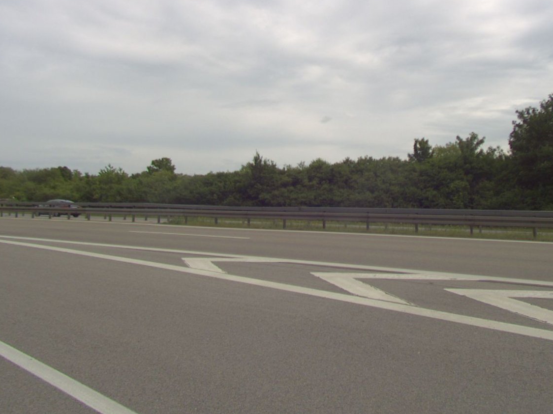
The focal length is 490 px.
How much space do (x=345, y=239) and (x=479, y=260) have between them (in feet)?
19.7

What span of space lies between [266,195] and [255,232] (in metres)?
25.6

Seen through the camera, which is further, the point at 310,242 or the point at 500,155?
the point at 500,155

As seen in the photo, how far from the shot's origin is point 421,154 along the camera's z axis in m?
41.6

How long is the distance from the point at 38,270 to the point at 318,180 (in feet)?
119

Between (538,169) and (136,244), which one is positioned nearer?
(136,244)

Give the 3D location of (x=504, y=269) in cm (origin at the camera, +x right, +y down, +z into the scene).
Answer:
(423, 112, 894)

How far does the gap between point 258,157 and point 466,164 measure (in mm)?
19057

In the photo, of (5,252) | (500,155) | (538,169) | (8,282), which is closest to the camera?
(8,282)

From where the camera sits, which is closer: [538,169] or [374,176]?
[538,169]

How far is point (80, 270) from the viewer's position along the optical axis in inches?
382

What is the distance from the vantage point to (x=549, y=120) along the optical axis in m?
32.1

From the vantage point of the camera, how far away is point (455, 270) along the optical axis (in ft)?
29.3

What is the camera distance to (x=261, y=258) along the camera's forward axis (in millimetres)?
10983

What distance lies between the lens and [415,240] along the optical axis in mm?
15336

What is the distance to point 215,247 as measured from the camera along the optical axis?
13.7 m

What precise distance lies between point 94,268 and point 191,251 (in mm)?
3035

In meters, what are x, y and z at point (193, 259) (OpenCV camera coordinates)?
(-1.80, 1.10, 10.92)

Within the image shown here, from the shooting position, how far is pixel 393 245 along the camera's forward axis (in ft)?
45.4

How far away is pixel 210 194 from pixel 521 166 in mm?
28435

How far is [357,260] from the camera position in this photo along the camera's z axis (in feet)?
34.2

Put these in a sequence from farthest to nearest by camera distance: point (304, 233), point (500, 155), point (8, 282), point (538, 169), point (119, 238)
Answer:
point (500, 155) > point (538, 169) > point (304, 233) > point (119, 238) > point (8, 282)

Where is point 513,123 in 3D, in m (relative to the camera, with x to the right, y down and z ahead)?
(17.37, -5.92, 34.76)
